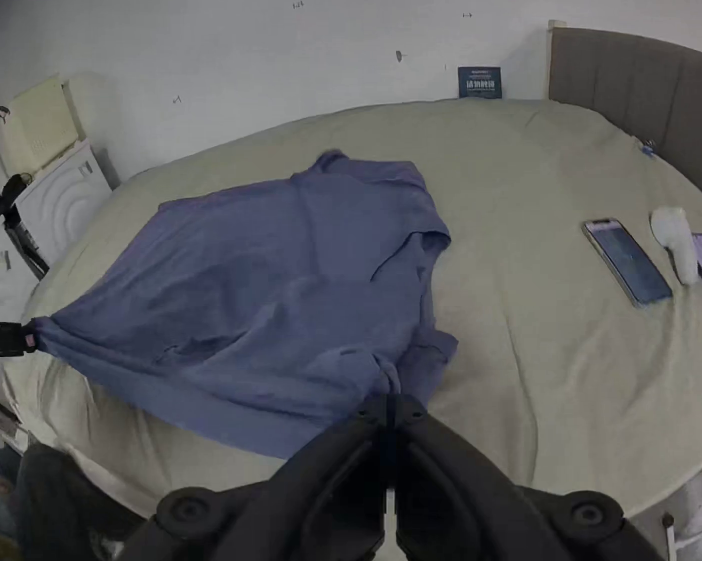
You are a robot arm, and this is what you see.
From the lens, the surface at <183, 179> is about 78.6cm away.
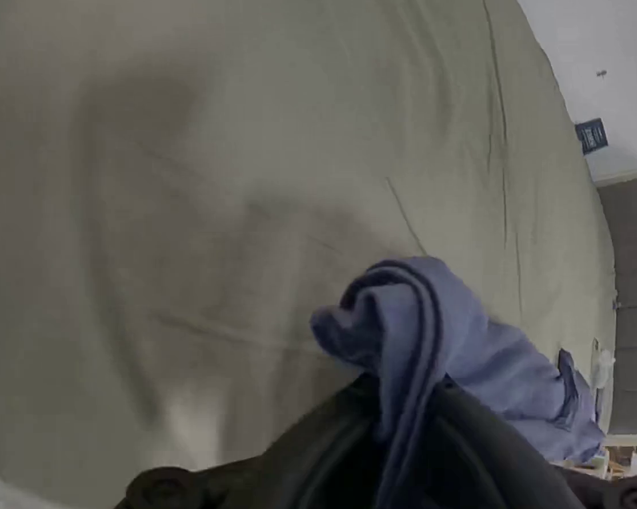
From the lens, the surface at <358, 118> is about 17.9cm away.
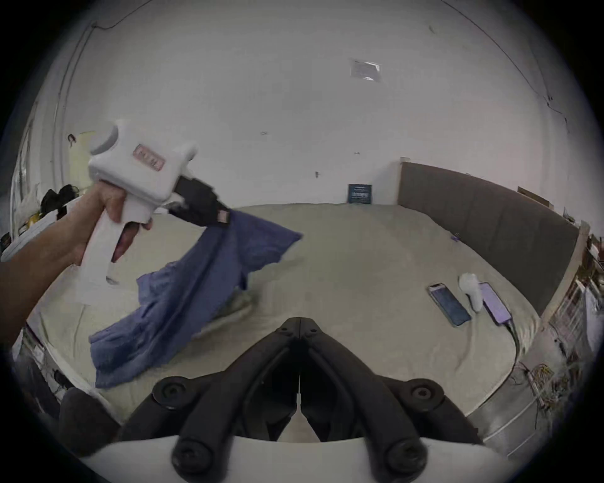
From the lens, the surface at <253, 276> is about 46.6cm away.
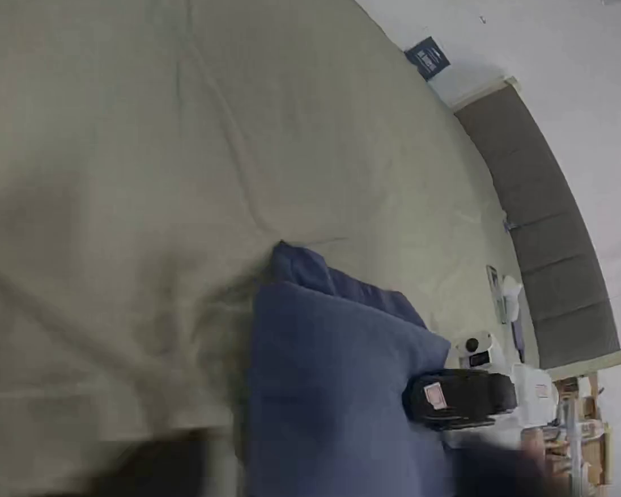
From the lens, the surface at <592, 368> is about 68.9cm away.
